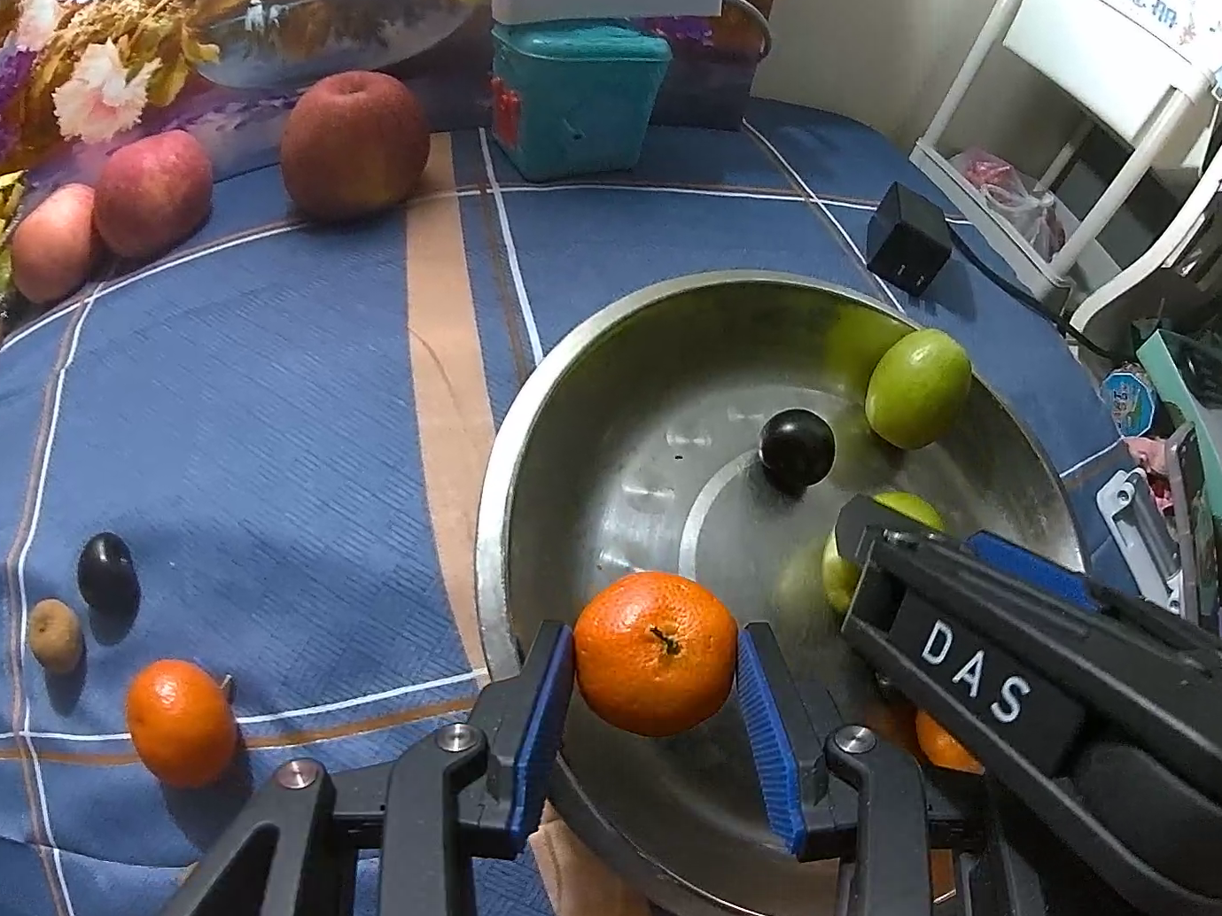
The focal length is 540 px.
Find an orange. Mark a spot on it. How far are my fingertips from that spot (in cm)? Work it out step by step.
Where the fingertips would meet: at (646, 632), depth ≈ 13.1 cm
Orange: at (656, 641), depth ≈ 11.4 cm
Forward = object depth − fingertip depth = 11.4 − 13.1 = -1.7 cm
Right of the fingertips ≈ 0.2 cm
Down from the fingertips ≈ -0.2 cm
Total distance = √(forward² + right² + down²) = √((-1.7)² + 0.2² + (-0.2)²) = 1.7 cm
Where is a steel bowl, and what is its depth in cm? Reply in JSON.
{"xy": [621, 465], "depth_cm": 18.6}
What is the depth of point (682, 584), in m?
0.128
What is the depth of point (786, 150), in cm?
34.1
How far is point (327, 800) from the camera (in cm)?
6.1
